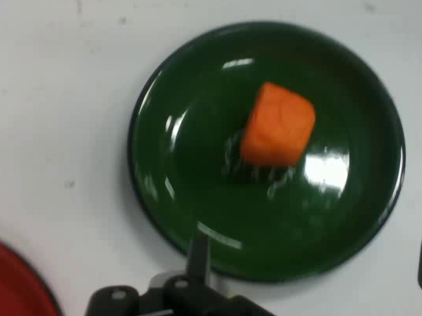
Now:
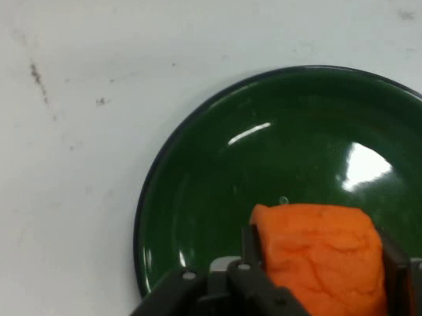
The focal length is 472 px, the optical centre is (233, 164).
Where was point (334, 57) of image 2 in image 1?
[309, 26]
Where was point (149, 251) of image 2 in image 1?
[140, 131]
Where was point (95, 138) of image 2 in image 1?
[112, 46]
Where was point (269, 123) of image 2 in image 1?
[251, 61]
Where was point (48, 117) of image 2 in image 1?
[79, 23]
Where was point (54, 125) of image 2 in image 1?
[82, 30]
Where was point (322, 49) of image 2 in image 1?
[302, 19]
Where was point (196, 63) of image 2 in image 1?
[202, 7]
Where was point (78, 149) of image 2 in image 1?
[98, 52]
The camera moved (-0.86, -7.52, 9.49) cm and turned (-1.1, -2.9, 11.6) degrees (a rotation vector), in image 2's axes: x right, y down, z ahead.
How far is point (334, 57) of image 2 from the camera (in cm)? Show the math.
In image 1: (309, 26)
Lens distortion: small
Corrected for the turn = (309, 26) rotated by (1.1, 2.9, -11.6) degrees = (303, 0)
Disparity in y = 0 - 57 = -57 px
Pixels from centre = 0 - 164 = -164 px
Depth = (focal length * move down - pixels from centre * move ahead) / disparity = (472 * (-7.52) - (-164) * 9.49) / (-57) = (-3549.44 - (-1556.36)) / (-57) = -1993.08 / (-57) = 35.0 cm
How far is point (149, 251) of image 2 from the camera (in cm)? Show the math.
In image 1: (140, 131)
Lens distortion: small
Corrected for the turn = (140, 131) rotated by (1.1, 2.9, -11.6) degrees = (159, 139)
Disparity in y = 139 - 251 = -112 px
Pixels from centre = 139 - 164 = -25 px
Depth = (focal length * move down - pixels from centre * move ahead) / disparity = (472 * (-7.52) - (-25) * 9.49) / (-112) = (-3549.44 - (-237.25)) / (-112) = -3312.19 / (-112) = 29.6 cm
